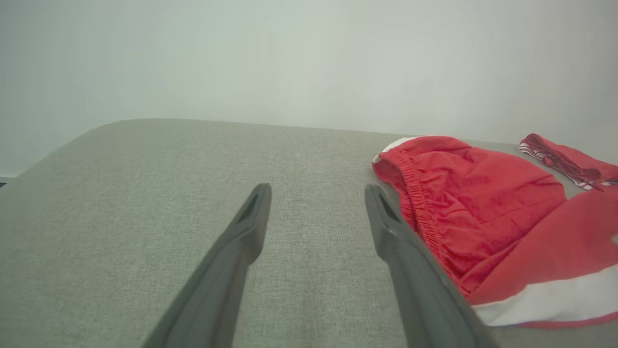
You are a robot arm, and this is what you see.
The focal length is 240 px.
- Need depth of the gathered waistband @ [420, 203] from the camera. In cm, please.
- About 23.9 cm.
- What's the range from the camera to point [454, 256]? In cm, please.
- 20.4 cm.
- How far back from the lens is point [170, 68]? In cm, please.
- Point [170, 68] sits about 53.2 cm away.
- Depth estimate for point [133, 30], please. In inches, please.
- Depth: 19.1 in.
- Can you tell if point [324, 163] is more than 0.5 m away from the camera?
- No.
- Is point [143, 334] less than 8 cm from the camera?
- No.
